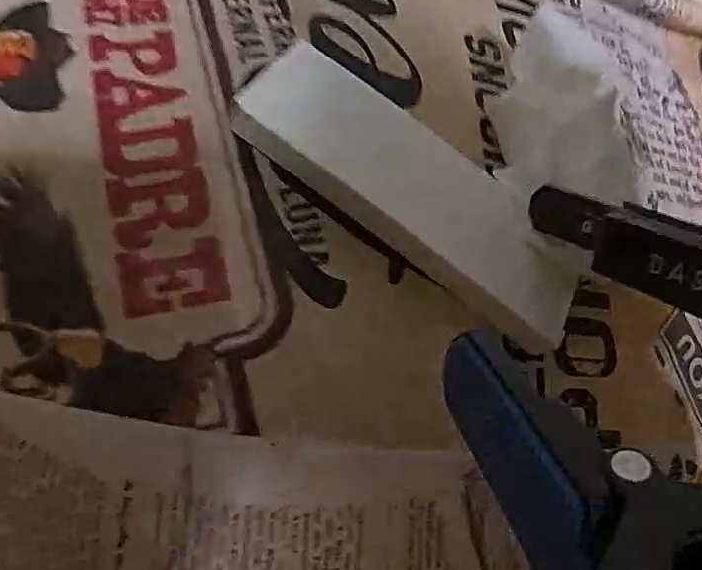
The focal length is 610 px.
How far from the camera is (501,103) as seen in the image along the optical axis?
258 mm

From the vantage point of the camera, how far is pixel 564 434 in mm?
90

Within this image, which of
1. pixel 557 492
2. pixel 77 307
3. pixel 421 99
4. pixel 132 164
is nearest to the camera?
pixel 557 492

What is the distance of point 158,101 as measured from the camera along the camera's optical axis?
0.687ft

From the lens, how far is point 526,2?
0.323m

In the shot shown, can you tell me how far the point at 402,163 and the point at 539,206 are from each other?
0.187ft

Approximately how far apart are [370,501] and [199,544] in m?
0.056

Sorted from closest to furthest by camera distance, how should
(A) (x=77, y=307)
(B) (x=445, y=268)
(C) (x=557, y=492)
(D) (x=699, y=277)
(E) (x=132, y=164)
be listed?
(C) (x=557, y=492), (D) (x=699, y=277), (A) (x=77, y=307), (E) (x=132, y=164), (B) (x=445, y=268)

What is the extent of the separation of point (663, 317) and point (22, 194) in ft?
0.946

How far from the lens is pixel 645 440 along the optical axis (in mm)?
249

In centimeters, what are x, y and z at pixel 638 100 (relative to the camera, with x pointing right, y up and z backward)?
(18.2, 10.1, -33.4)

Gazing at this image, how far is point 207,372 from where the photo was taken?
18.6cm

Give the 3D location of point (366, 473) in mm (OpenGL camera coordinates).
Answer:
(7, -62, -196)

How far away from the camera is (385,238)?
0.222 meters

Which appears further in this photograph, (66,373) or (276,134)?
(276,134)

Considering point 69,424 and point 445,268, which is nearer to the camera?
point 69,424

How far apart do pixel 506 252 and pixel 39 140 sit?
0.176 m

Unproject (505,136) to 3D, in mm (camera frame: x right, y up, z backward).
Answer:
(69, 62, -257)

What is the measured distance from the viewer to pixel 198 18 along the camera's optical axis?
23.0 cm

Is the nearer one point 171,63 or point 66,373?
point 66,373

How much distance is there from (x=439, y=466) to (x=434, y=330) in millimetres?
49

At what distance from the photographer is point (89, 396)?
0.169m

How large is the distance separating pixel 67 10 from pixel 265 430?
7.03 inches
